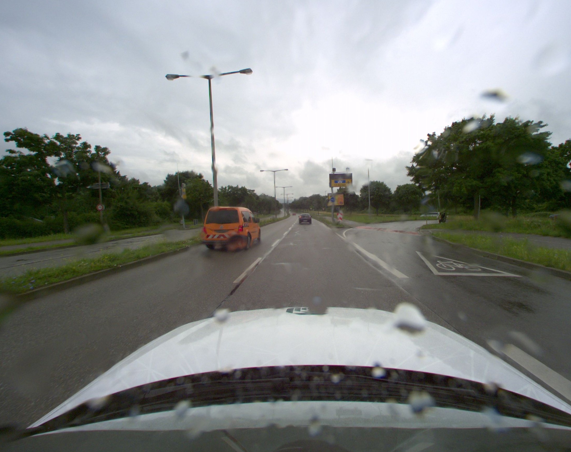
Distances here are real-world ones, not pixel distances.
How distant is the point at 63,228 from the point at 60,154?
27.2ft

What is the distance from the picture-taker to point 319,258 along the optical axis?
828cm

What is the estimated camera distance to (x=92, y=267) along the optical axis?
674 cm

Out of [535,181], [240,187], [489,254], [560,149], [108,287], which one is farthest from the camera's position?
[240,187]

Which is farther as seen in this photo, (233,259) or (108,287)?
(233,259)

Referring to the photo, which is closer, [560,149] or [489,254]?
[489,254]

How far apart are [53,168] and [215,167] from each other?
1087 inches

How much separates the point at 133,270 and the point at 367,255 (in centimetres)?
712

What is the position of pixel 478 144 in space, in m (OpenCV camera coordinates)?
(19.14, -7.91, 23.37)

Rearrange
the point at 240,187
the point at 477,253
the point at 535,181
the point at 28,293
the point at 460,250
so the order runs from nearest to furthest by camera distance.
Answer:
the point at 28,293
the point at 477,253
the point at 460,250
the point at 535,181
the point at 240,187

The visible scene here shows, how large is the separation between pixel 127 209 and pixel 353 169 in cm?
3363

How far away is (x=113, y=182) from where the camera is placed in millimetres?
32692

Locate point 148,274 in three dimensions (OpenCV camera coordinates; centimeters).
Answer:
(-349, 121, 685)

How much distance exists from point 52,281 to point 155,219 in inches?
1741

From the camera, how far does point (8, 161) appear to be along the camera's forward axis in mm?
26380

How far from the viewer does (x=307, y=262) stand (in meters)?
7.75

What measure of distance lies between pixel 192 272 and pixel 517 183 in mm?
32432

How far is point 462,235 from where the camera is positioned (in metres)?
12.7

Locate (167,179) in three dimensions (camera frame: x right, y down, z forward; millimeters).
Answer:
(-26840, -10718, 59812)

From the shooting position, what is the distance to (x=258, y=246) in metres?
11.4

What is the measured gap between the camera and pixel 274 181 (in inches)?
2012

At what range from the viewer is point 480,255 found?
8.85m

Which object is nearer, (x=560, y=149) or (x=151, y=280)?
(x=151, y=280)
